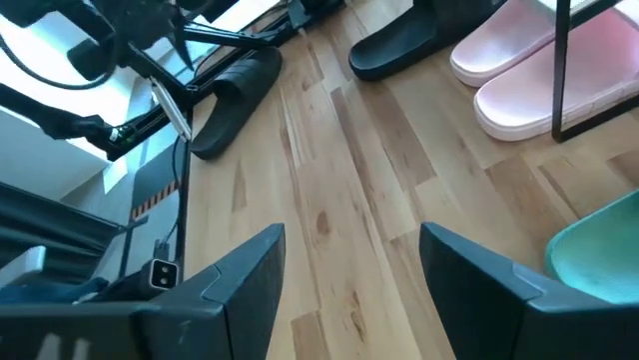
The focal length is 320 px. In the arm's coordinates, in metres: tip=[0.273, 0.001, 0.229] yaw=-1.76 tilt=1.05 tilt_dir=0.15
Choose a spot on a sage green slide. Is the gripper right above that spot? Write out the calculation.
Sage green slide: pixel (593, 249)
Where the gripper would land: (473, 337)
Error right in the picture ≈ 0.105 m
Error up in the picture ≈ 0.052 m
Picture right, in the arm's axes = (cos(yaw), sin(yaw)) = (cos(-1.76), sin(-1.76)) = (-0.188, -0.982)
Picture up, in the arm's axes = (-sin(yaw), cos(yaw)) = (0.982, -0.188)
Move = error right * picture right + error up * picture up = 0.105 * (-0.188, -0.982) + 0.052 * (0.982, -0.188) = (0.031, -0.113) m
Target = tip + move = (0.273, 0.001) + (0.031, -0.113) = (0.304, -0.112) m
Length of the move = sqrt(0.031^2 + (-0.113)^2) = 0.117 m
Lined up (within 0.02 m)? 0.117 >= 0.02, so no
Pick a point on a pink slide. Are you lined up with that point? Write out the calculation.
Pink slide: pixel (515, 33)
Where the gripper would land: (473, 337)
Error right in the picture ≈ 0.128 m
Error up in the picture ≈ 0.315 m
Picture right, in the arm's axes = (cos(yaw), sin(yaw)) = (cos(-1.76), sin(-1.76)) = (-0.188, -0.982)
Picture up, in the arm's axes = (-sin(yaw), cos(yaw)) = (0.982, -0.188)
Move = error right * picture right + error up * picture up = 0.128 * (-0.188, -0.982) + 0.315 * (0.982, -0.188) = (0.285, -0.185) m
Target = tip + move = (0.273, 0.001) + (0.285, -0.185) = (0.558, -0.184) m
Length of the move = sqrt(0.285^2 + (-0.185)^2) = 0.340 m
Lined up (within 0.02 m)? 0.340 >= 0.02, so no
